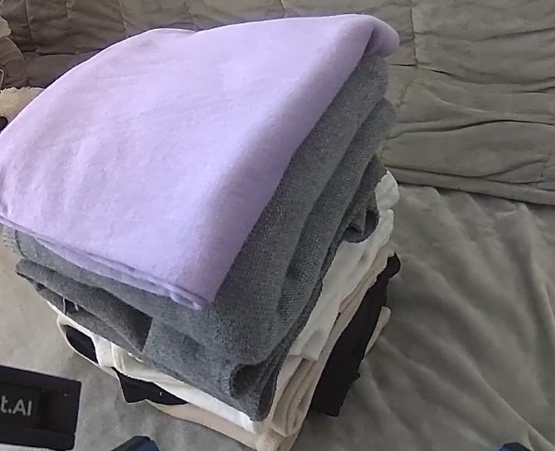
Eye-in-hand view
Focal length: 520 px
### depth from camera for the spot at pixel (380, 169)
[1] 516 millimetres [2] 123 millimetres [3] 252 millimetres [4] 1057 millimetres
3

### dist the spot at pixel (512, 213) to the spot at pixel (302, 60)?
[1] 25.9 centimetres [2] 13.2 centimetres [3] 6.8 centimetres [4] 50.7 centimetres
1

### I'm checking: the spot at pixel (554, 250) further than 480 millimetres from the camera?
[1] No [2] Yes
1

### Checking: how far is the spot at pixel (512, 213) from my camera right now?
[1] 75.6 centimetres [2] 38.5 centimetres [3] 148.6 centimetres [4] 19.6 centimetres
2

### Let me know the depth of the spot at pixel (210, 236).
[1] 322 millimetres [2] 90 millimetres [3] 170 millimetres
3

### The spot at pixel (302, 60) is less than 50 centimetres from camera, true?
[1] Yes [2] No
1

